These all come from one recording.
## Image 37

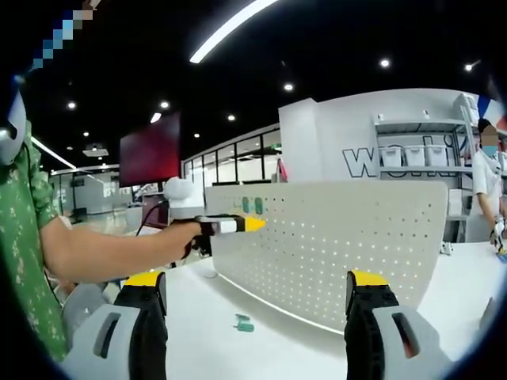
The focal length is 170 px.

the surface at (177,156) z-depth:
72.3 centimetres.
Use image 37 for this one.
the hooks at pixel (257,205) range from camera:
43.8 centimetres.
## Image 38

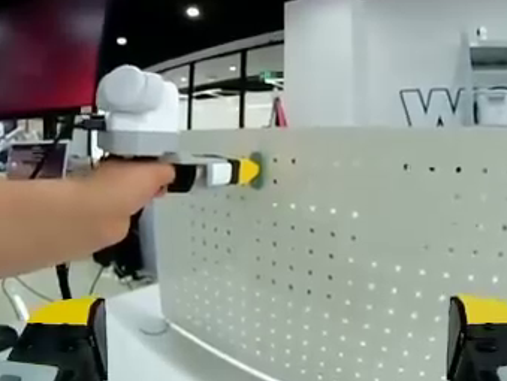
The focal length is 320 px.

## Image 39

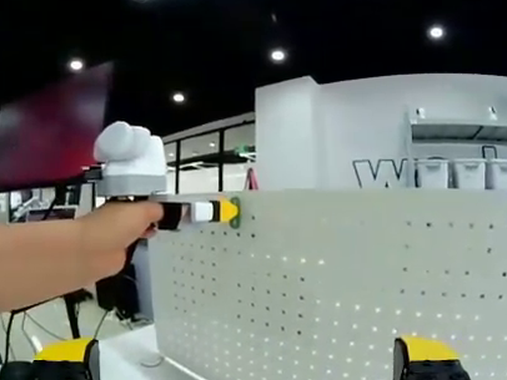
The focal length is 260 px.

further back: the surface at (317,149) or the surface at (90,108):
The surface at (317,149).
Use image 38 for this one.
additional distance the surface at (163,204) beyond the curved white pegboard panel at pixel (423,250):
25.7 centimetres.
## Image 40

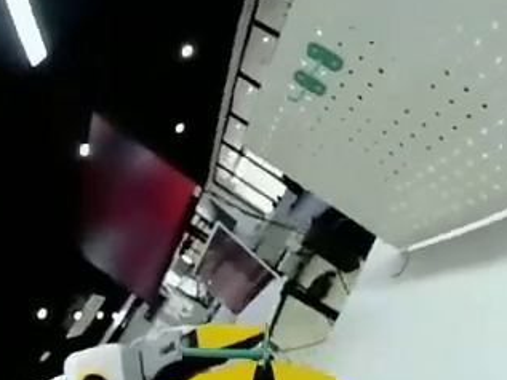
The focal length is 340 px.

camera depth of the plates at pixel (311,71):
38.1 centimetres.
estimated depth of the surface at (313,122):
45.6 centimetres.
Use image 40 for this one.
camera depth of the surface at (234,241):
93.8 centimetres.
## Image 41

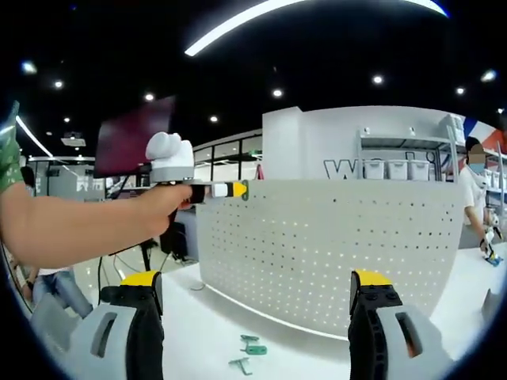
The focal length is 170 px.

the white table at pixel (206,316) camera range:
35.9 centimetres.
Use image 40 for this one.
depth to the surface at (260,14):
381.2 centimetres.
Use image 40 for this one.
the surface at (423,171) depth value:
40.7 centimetres.
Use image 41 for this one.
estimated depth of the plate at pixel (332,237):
28.5 centimetres.
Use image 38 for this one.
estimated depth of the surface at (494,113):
153.6 centimetres.
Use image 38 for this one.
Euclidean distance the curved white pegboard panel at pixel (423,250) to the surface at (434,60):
259.9 centimetres.
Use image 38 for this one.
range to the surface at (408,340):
28.6 centimetres.
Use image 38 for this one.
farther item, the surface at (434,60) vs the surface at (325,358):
The surface at (434,60).
